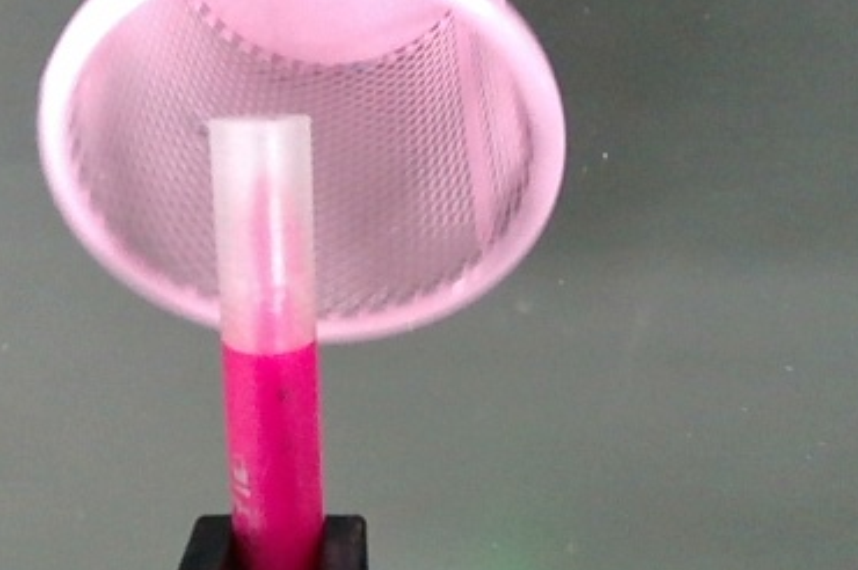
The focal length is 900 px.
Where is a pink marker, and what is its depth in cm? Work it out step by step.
Location: (270, 420)
Endpoints: (229, 466), (320, 463)
Size in pixels = sqrt((320 - 229)^2 + (466 - 463)^2) = 91 px
True size: about 1.5 cm
Depth = focal length * true size / size in pixels = 900 * 1.5 / 91 = 14.8 cm
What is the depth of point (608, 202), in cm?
28.6
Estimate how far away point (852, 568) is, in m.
0.454
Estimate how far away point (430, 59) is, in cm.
23.0
